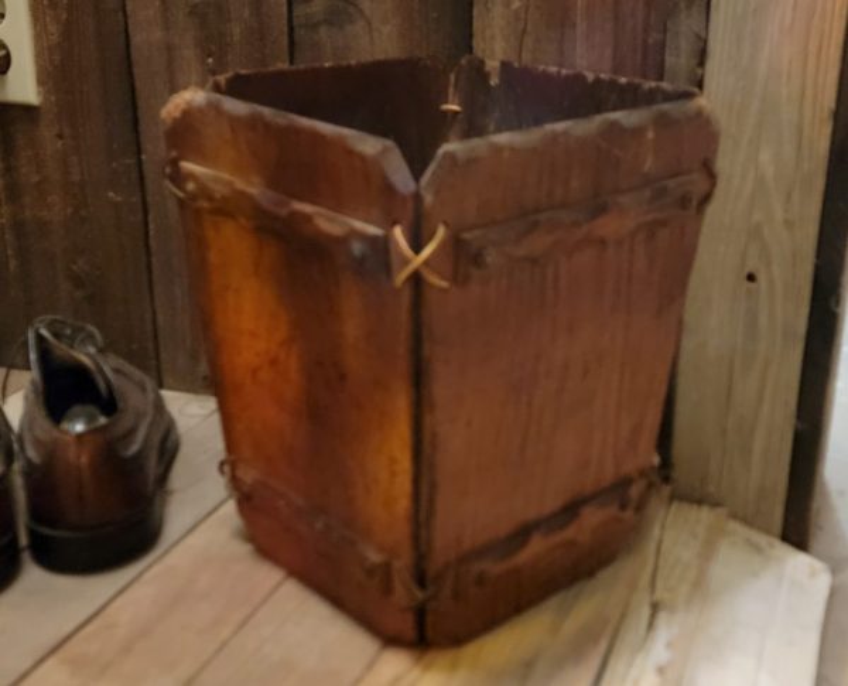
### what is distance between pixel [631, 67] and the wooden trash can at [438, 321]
Approximately 0.292 m.

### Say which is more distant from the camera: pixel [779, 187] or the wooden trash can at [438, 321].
Pixel [779, 187], by depth.

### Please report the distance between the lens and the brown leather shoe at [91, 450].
About 1.054 m from the camera.

